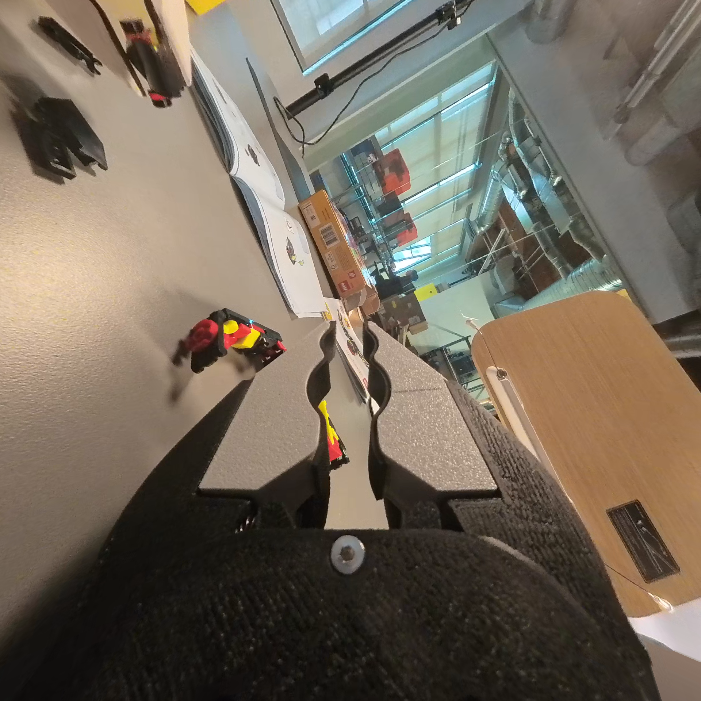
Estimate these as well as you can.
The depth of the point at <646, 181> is 226.3 cm.
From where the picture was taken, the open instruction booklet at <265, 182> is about 30.5 cm away.
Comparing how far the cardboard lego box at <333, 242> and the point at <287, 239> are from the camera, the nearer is the point at <287, 239>.
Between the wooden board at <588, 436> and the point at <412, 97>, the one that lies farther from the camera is the point at <412, 97>.
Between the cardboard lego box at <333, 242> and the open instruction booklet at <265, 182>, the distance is 15.0 cm.
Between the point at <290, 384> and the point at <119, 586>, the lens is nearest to the point at <119, 586>.
